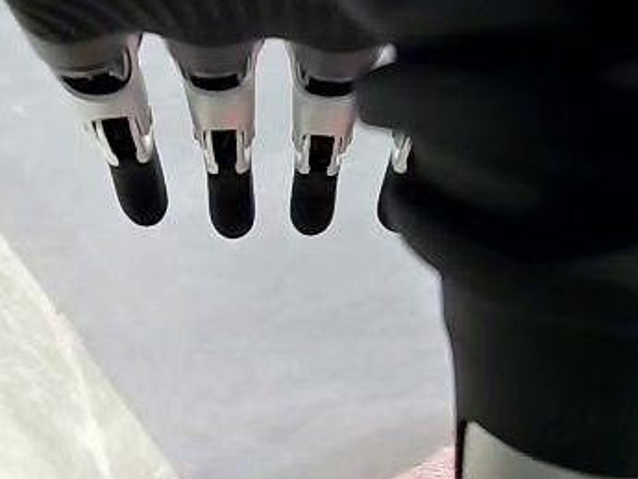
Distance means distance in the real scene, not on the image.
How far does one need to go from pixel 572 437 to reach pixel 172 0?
0.222ft

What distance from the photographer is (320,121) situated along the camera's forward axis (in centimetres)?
15.0

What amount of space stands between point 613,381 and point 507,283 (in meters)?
0.014

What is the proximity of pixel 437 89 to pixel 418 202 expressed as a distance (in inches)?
0.48

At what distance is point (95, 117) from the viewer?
0.147m

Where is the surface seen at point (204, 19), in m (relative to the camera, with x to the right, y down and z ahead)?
(-0.014, -0.026, 0.077)

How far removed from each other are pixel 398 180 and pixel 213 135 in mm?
103

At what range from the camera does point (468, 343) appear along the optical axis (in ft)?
0.211

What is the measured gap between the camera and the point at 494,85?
0.053m

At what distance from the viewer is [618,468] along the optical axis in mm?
59

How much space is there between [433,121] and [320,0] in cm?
2.1

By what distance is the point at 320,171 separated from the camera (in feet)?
0.547

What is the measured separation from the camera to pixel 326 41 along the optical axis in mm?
82

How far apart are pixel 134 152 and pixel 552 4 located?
129mm

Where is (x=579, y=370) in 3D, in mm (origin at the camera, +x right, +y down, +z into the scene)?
(25, 13, 55)

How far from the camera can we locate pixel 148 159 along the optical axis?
0.166 metres

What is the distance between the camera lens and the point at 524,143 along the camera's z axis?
0.053 meters

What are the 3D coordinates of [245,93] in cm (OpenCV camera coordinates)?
(-1.9, -3.6, 15.6)
